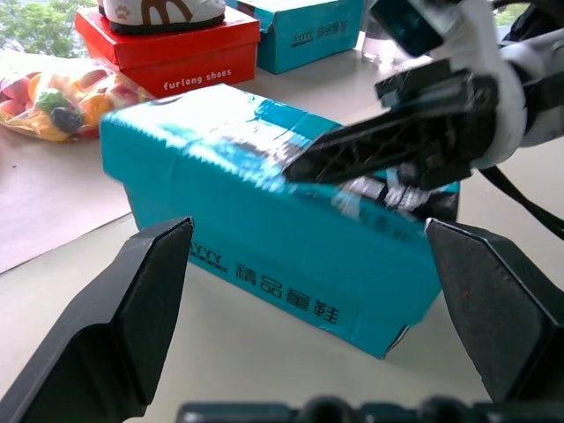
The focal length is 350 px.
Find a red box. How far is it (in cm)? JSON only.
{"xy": [173, 63], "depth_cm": 37.7}
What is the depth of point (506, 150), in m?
0.165
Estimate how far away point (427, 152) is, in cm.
16.1
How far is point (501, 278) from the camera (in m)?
0.069
